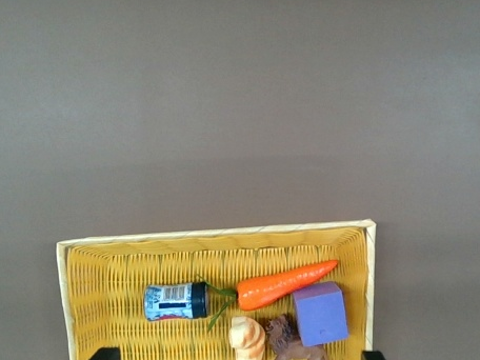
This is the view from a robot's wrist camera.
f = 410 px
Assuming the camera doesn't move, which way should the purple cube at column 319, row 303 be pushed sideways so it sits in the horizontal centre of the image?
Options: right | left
left
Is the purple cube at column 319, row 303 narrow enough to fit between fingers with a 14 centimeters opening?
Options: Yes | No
Yes
